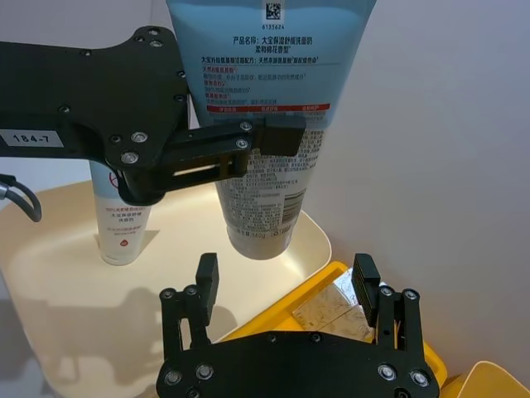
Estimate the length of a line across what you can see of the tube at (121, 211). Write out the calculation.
Real span ≈ 5.7 cm
Endpoints: (96, 214), (149, 208)
Apparent span = √((149 − 96)² + (214 − 208)²) = 53 px
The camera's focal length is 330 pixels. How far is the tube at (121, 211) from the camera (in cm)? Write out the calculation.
Depth = focal length × real span ÷ apparent span = 330 × 5.7 ÷ 53 = 35.5 cm
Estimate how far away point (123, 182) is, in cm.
11.5
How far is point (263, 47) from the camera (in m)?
0.11
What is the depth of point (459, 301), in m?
0.36
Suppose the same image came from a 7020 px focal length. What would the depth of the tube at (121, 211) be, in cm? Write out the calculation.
Depth = focal length × real span ÷ apparent span = 7020 × 5.7 ÷ 53 = 755.0 cm
